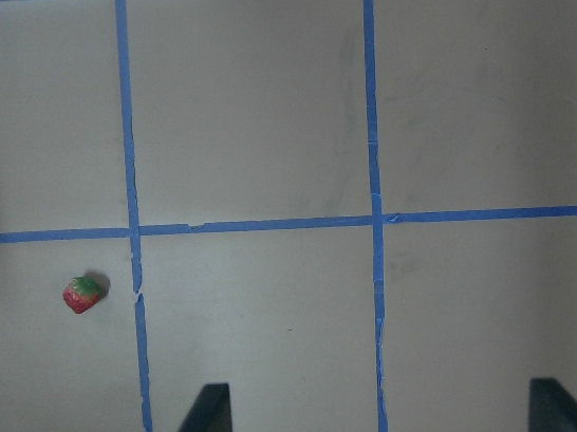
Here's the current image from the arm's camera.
**Please say distance from gripper finger tip until the small red strawberry seen at column 82, row 293. Answer in mm. Reply in plain English.**
Straight-line range from the fingertips to the small red strawberry seen at column 82, row 293: 401 millimetres.

